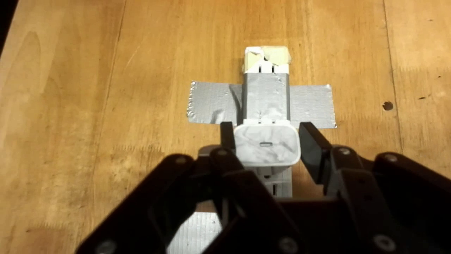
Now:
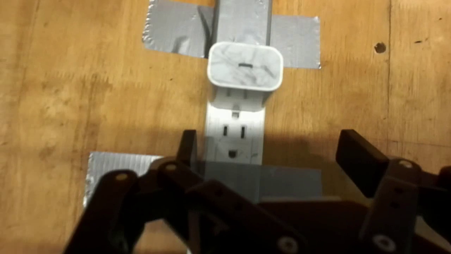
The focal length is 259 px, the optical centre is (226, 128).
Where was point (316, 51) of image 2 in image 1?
[331, 113]
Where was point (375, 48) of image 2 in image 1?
[383, 106]
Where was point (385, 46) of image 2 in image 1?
[392, 103]
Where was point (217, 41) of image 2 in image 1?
[247, 114]
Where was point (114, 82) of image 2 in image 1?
[166, 151]
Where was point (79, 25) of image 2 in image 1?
[138, 108]
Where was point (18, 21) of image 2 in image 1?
[93, 109]
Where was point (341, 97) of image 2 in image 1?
[358, 151]
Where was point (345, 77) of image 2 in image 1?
[359, 133]
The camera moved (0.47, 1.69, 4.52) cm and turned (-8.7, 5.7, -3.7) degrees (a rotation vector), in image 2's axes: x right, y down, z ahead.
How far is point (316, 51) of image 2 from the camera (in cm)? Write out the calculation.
In image 1: (331, 113)
Lens distortion: small
With the camera's turn undone = (331, 113) rotated by (8.7, -5.7, 3.7) degrees = (306, 80)
Shift in y = 80 - 51 = 29 px
Pixels from centre = 80 - 128 = -48 px
Depth = (focal length × move down - pixels from centre × move ahead) / shift = (259 × 1.69 - (-48) × 4.52) / 29 = (437.71 - (-216.96)) / 29 = 654.67 / 29 = 22.6 cm
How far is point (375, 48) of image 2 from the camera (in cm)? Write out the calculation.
In image 1: (383, 106)
Lens distortion: small
With the camera's turn undone = (383, 106) rotated by (8.7, -5.7, 3.7) degrees = (355, 77)
Shift in y = 77 - 48 = 29 px
Pixels from centre = 77 - 128 = -51 px
Depth = (focal length × move down - pixels from centre × move ahead) / shift = (259 × 1.69 - (-51) × 4.52) / 29 = (437.71 - (-230.52)) / 29 = 668.23 / 29 = 23.0 cm
